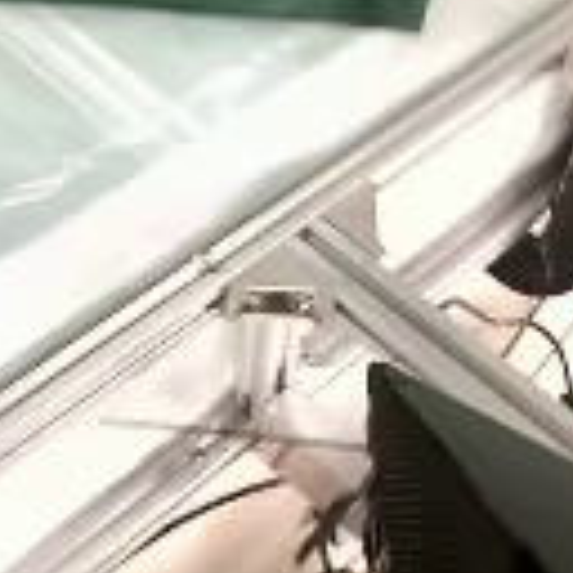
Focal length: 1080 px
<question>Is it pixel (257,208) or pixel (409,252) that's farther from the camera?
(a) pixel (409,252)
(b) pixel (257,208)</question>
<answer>a</answer>
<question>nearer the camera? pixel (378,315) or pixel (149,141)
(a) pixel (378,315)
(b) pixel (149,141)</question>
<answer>b</answer>
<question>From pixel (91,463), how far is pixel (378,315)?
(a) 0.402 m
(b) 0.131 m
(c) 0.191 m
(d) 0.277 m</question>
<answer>b</answer>
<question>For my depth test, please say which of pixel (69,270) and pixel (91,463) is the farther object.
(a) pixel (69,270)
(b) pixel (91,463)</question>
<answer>b</answer>
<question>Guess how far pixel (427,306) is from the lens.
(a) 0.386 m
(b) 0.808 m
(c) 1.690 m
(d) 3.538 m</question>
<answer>a</answer>
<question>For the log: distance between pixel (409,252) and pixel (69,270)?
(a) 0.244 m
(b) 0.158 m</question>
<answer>a</answer>
